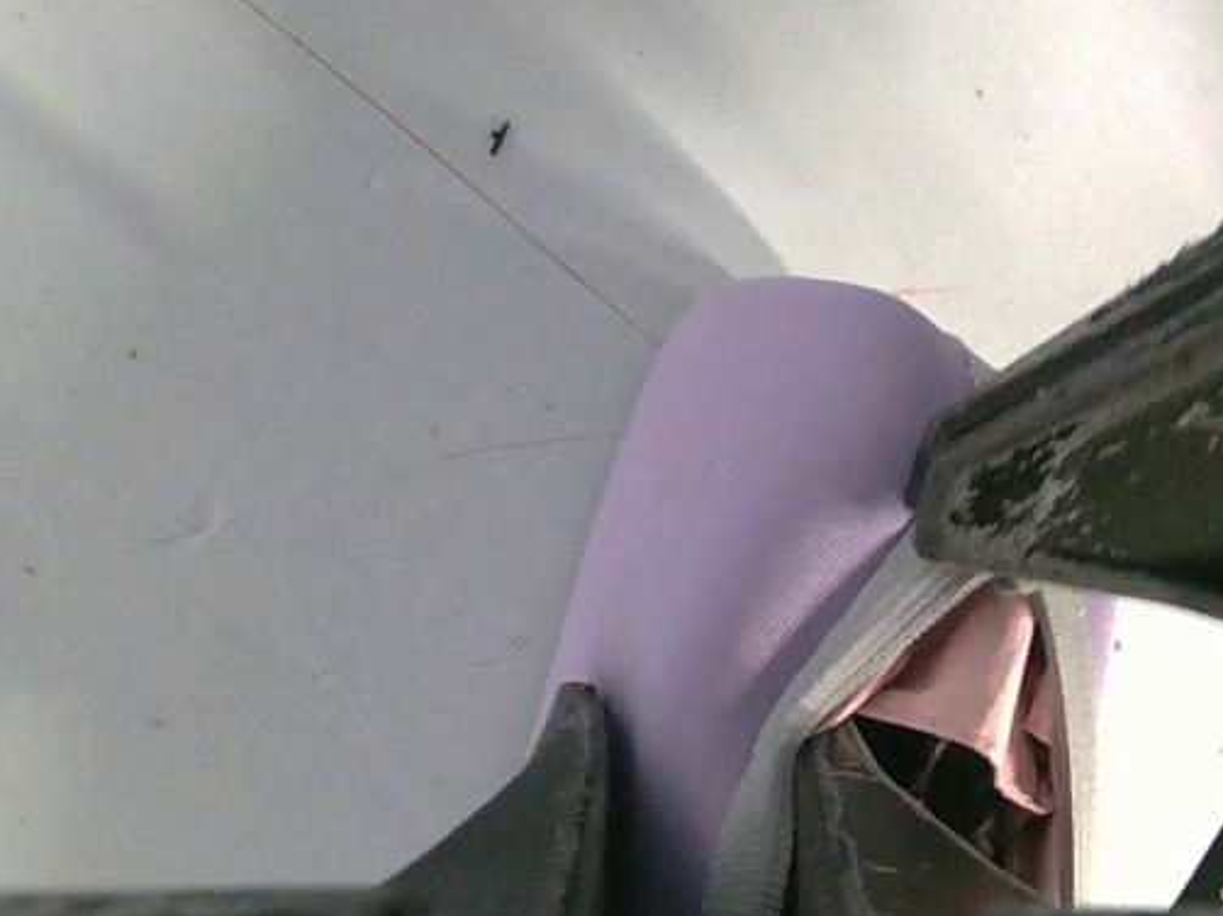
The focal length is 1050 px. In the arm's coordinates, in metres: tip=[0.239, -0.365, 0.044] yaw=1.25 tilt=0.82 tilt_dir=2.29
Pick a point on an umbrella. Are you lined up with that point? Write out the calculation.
Umbrella: at (985, 695)
Where the gripper would land if lowered straight down: (609, 648)
Offset right in the image: about 0.022 m
Offset up in the image: about 0.007 m, ignoring height (the point only appears below the landing spot because of the viewpoint)
Image right, in the arm's axes = (cos(yaw), sin(yaw)) = (cos(1.25), sin(1.25)) = (0.315, 0.949)
Image up, in the arm's axes = (-sin(yaw), cos(yaw)) = (-0.949, 0.315)
Move = offset right * image right + offset up * image up = 0.022 * (0.315, 0.949) + 0.007 * (-0.949, 0.315) = (0.000, 0.023) m
Target = tip + move = (0.239, -0.365) + (0.000, 0.023) = (0.239, -0.342) m
Length of the move = sqrt(0.000^2 + 0.023^2) = 0.023 m
Lined up (within 0.02 m)? 0.023 >= 0.02, so no
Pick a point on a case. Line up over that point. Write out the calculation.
Case: at (763, 459)
Where the gripper would land if lowered straight down: (609, 648)
Offset right in the image: about 0.004 m
Offset up in the image: about 0.036 m
Image right, in the arm's axes = (cos(yaw), sin(yaw)) = (cos(1.25), sin(1.25)) = (0.315, 0.949)
Image up, in the arm's axes = (-sin(yaw), cos(yaw)) = (-0.949, 0.315)
Move = offset right * image right + offset up * image up = 0.004 * (0.315, 0.949) + 0.036 * (-0.949, 0.315) = (-0.033, 0.015) m
Target = tip + move = (0.239, -0.365) + (-0.033, 0.015) = (0.206, -0.350) m
Length of the move = sqrt((-0.033)^2 + 0.015^2) = 0.036 m
Lined up before the move (within 0.02 m)? 0.036 >= 0.02, so no
